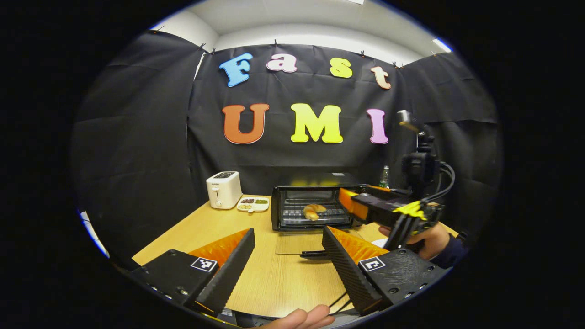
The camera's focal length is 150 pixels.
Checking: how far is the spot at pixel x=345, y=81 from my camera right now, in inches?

Roughly 33.8 in from the viewpoint.

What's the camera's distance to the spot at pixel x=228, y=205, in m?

That's 0.607 m.

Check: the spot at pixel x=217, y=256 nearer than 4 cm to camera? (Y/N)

N

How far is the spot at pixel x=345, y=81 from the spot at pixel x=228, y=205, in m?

Somewhere around 1.190 m.

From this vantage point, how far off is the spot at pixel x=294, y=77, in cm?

Roughly 85.9 cm.

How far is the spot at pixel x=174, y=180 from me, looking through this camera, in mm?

About 700 mm.

